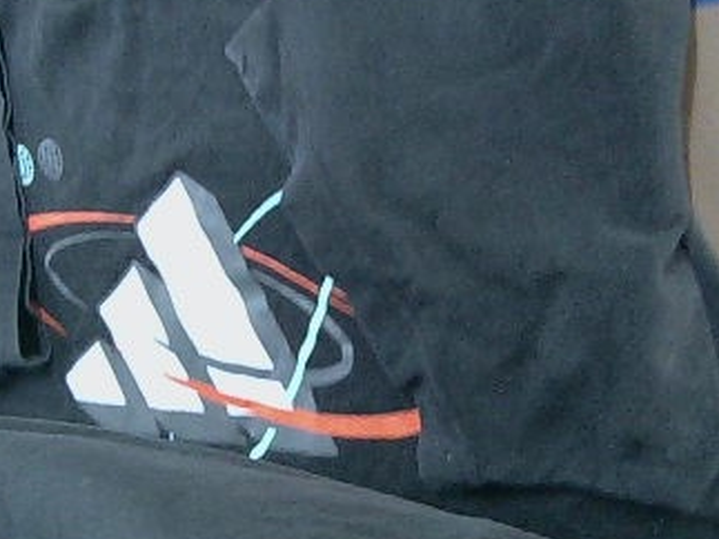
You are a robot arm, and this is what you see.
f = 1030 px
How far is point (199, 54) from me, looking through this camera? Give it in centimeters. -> ~39.3 cm
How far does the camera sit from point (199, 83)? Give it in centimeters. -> ~39.6 cm
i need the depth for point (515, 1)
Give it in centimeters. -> ~31.0 cm
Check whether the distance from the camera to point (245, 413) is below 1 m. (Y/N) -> Y
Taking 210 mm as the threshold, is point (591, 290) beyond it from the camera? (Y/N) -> Y
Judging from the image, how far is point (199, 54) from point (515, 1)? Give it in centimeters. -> ~13.5 cm
